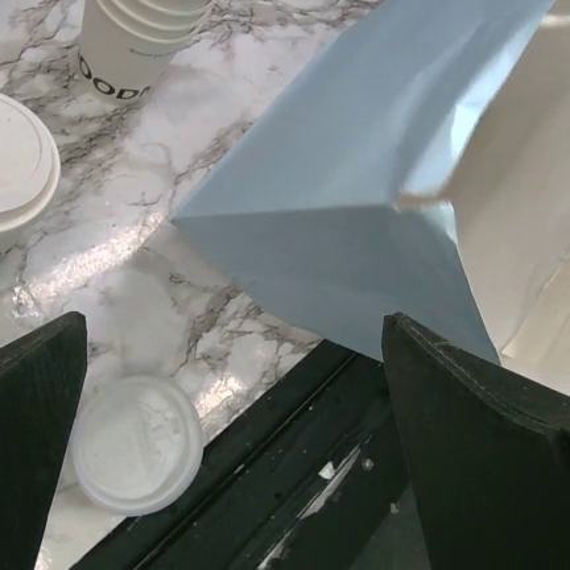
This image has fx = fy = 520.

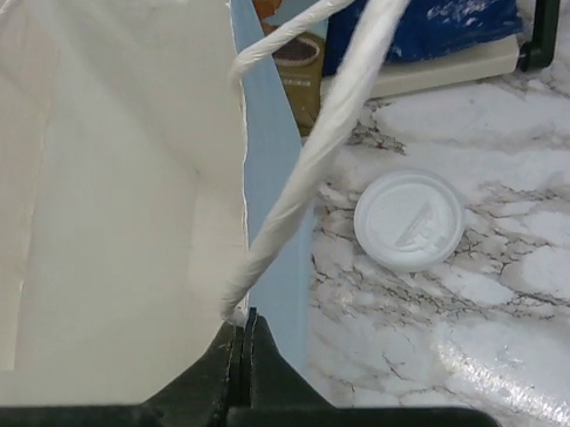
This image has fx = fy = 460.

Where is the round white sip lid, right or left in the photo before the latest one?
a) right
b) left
b
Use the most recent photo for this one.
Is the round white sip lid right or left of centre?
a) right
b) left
a
